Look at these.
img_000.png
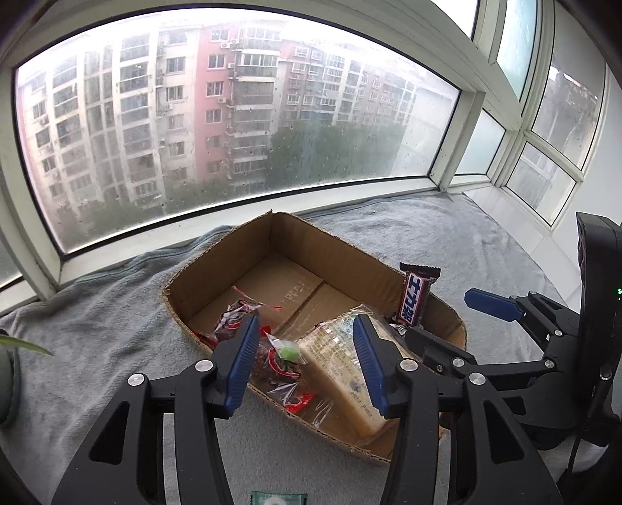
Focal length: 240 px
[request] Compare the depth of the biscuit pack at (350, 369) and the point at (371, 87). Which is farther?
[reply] The point at (371, 87).
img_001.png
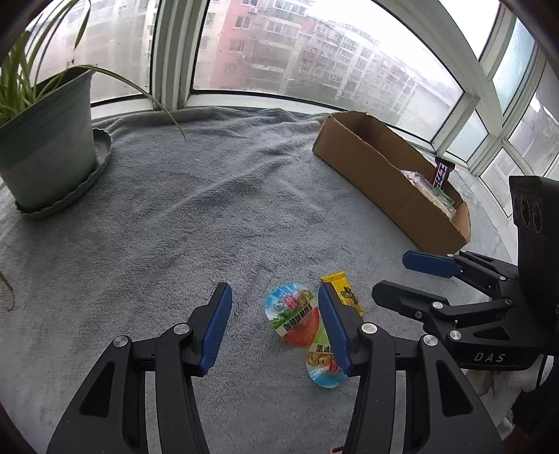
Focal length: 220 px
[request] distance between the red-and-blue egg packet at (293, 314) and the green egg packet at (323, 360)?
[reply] 37 mm.
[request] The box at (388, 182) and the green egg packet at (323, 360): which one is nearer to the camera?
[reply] The green egg packet.
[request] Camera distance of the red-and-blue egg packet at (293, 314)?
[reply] 133 mm.
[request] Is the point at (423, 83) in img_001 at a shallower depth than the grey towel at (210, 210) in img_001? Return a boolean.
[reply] False
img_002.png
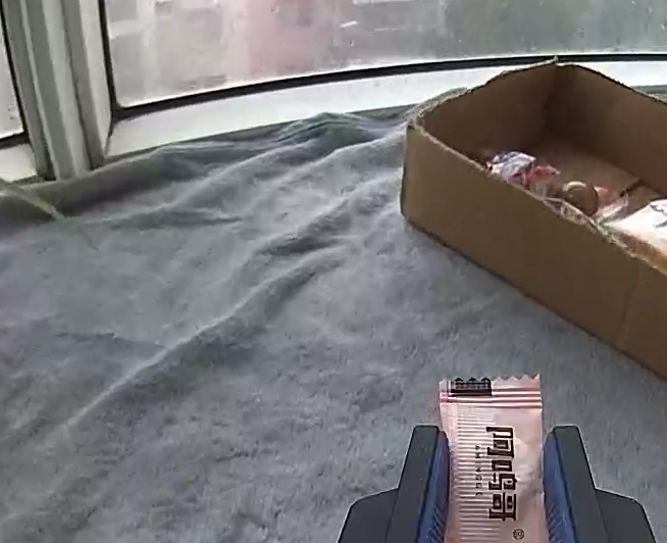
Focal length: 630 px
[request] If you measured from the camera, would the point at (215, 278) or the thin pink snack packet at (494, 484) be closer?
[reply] The thin pink snack packet at (494, 484).
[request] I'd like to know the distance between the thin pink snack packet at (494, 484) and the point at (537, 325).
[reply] 199 mm.
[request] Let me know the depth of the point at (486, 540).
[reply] 109 mm.
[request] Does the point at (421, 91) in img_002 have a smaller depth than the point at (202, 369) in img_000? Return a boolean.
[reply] False
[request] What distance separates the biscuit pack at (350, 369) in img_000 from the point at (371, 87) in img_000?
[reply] 404 mm.
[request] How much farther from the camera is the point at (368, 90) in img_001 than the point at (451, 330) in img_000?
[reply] 174 mm.
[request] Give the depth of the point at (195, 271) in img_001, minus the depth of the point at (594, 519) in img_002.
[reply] 69 mm.
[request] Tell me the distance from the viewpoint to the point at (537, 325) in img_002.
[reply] 301 mm.
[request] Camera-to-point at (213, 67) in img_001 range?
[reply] 263 mm.
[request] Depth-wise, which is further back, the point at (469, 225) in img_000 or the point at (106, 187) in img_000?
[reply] The point at (469, 225) in img_000.
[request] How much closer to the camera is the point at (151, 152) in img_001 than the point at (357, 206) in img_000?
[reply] 223 mm.
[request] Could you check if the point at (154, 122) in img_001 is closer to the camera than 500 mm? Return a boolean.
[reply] True
